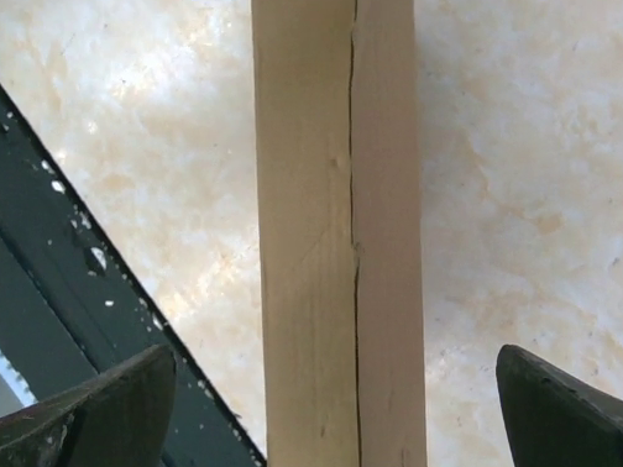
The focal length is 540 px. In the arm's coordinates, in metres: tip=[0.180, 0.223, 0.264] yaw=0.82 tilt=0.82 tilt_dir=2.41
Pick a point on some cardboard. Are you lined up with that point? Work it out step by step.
Cardboard: at (336, 126)
Spot straight below the gripper: (342, 323)
Offset right in the image ≈ -0.002 m
Offset up in the image ≈ 0.078 m
Image right, in the arm's axes = (cos(yaw), sin(yaw)) = (cos(0.82), sin(0.82)) = (0.682, 0.731)
Image up, in the arm's axes = (-sin(yaw), cos(yaw)) = (-0.731, 0.682)
Move = offset right × image right + offset up × image up = -0.002 × (0.682, 0.731) + 0.078 × (-0.731, 0.682) = (-0.058, 0.052) m
Target = tip + move = (0.180, 0.223) + (-0.058, 0.052) = (0.122, 0.275) m
Distance to move = √((-0.058)² + 0.052²) = 0.078 m
Lined up (within 0.02 m)? 0.078 ≥ 0.02, so no
